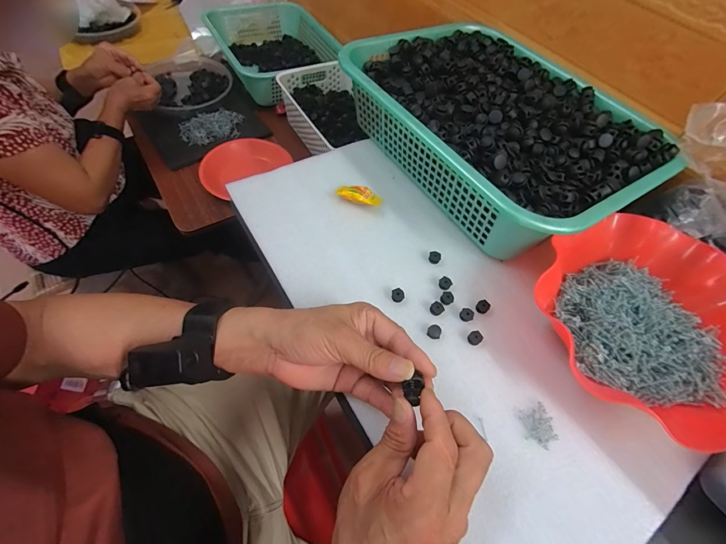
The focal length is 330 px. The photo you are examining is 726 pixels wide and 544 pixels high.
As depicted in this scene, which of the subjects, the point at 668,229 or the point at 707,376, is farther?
the point at 668,229

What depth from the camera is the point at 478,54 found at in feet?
1.620

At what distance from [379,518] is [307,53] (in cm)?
115.5

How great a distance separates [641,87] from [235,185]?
1.787 feet

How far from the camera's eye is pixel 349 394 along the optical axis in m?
0.299

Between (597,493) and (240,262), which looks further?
(240,262)

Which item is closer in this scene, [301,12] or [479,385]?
[479,385]

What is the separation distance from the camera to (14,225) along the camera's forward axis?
0.651 m

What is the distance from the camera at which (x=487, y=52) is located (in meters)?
0.494

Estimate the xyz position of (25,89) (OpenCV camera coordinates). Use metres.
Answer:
(-0.650, -0.351, 0.631)

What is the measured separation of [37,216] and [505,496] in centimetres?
91.5

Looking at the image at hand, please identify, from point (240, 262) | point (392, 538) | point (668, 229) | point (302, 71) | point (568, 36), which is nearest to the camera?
point (392, 538)

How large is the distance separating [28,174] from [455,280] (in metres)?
0.727

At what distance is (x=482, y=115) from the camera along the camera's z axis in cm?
41.7

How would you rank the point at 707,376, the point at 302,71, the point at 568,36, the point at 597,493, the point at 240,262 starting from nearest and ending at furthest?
1. the point at 597,493
2. the point at 707,376
3. the point at 568,36
4. the point at 302,71
5. the point at 240,262

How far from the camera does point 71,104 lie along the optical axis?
0.771m

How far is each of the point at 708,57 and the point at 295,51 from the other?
978mm

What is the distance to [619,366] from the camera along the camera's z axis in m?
0.309

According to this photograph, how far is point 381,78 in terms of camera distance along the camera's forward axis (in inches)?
18.05

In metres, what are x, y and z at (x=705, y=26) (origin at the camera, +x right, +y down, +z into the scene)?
(0.365, -0.262, 0.349)

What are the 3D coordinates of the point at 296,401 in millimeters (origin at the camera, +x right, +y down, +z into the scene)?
(-96, 184, 468)

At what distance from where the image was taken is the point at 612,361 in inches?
12.22

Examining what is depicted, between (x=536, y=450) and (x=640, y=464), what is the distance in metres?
0.089
